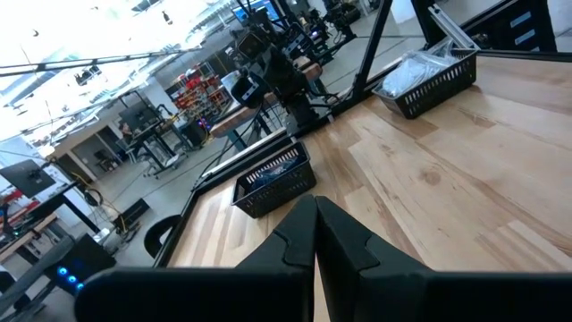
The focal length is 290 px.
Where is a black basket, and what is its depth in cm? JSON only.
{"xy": [261, 199], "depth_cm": 49.1}
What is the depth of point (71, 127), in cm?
492.9
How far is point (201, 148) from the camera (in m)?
6.199
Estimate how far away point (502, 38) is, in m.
0.682
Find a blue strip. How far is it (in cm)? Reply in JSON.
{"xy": [525, 17], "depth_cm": 66.2}
